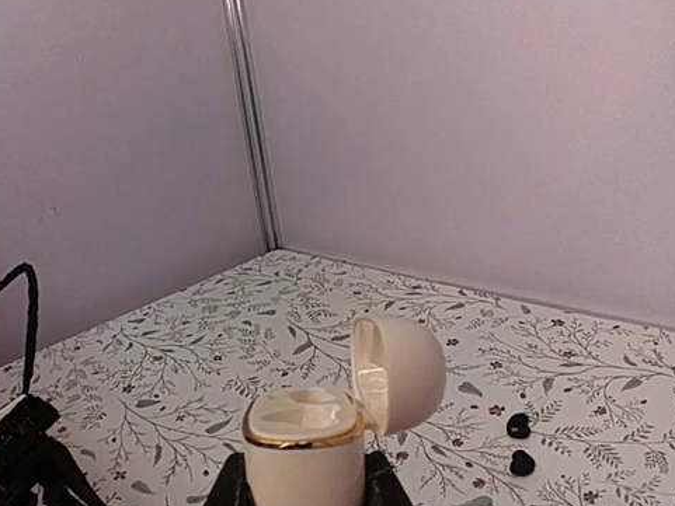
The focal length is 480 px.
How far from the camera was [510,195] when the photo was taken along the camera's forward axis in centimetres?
64.6

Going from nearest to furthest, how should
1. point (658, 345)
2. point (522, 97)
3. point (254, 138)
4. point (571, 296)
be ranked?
point (658, 345) < point (522, 97) < point (571, 296) < point (254, 138)

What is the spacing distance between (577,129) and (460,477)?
435 millimetres

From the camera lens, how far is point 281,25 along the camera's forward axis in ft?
2.731

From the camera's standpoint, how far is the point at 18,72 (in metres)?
0.618

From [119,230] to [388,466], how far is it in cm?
83.5

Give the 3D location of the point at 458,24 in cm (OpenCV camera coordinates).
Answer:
(17.5, -31.8, 60.7)

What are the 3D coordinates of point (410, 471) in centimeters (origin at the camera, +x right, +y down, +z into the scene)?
(6.7, 19.4, 39.2)

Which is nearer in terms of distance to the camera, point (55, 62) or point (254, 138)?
point (55, 62)

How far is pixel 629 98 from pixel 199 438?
625mm

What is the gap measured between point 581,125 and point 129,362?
2.247ft

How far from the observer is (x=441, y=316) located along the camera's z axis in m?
0.651

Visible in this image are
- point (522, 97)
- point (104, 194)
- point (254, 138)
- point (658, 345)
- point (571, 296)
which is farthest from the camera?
point (254, 138)

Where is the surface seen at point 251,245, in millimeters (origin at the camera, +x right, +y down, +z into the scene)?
(-189, -15, 1044)

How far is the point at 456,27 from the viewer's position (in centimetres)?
61.0

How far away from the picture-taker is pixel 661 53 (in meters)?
0.438

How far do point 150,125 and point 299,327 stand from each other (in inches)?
18.70

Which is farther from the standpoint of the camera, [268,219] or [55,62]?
[268,219]

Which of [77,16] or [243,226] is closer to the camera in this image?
[77,16]

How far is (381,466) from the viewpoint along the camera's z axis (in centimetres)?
8.6

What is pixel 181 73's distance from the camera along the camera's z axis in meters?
0.847

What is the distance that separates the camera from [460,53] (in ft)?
2.040

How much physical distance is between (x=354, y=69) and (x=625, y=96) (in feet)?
1.435
